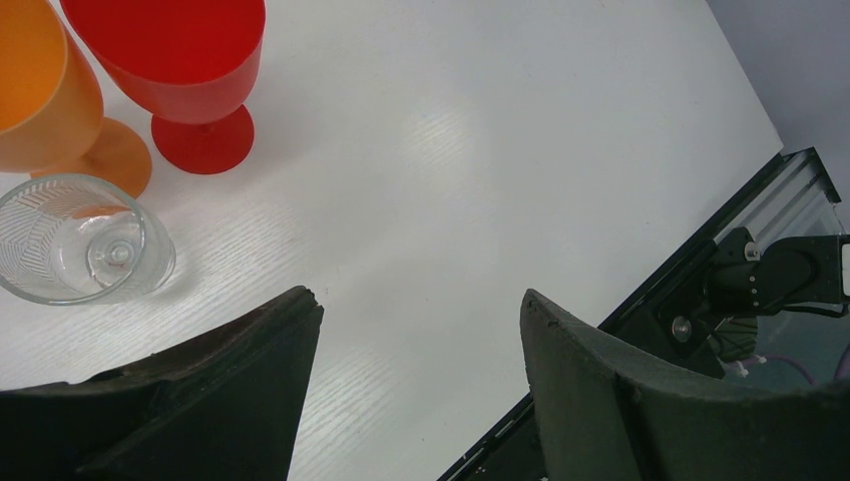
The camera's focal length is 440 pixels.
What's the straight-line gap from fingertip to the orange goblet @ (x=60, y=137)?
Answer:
The gap is 189 millimeters.
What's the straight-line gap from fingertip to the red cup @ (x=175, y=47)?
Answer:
The gap is 168 millimeters.
